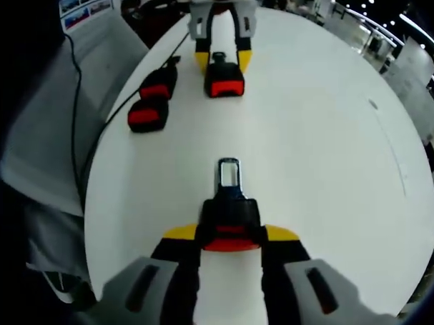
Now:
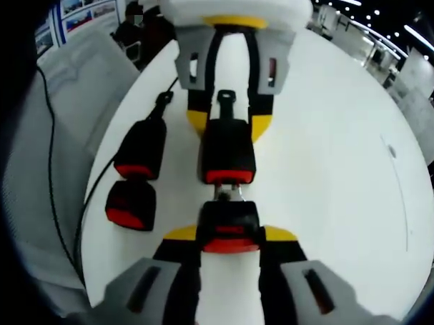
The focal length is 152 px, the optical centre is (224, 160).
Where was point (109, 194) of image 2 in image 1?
[133, 105]
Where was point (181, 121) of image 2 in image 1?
[188, 70]
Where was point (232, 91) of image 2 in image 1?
[222, 52]
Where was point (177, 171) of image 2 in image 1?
[186, 94]
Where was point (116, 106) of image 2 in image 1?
[130, 71]
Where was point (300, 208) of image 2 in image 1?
[280, 114]
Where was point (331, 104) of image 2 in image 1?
[307, 63]
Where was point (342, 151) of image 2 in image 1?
[316, 89]
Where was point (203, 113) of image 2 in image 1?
[206, 53]
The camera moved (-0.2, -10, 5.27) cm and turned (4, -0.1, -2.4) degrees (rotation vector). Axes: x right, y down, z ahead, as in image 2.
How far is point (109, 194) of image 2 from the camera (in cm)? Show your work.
Match in image 1: (133, 105)
Lens distortion: too large to triangulate
Depth by eye ≈ 11.5 cm
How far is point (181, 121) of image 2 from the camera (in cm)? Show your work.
Match in image 1: (188, 70)
Lens distortion: too large to triangulate
Depth by eye ≈ 19.9 cm
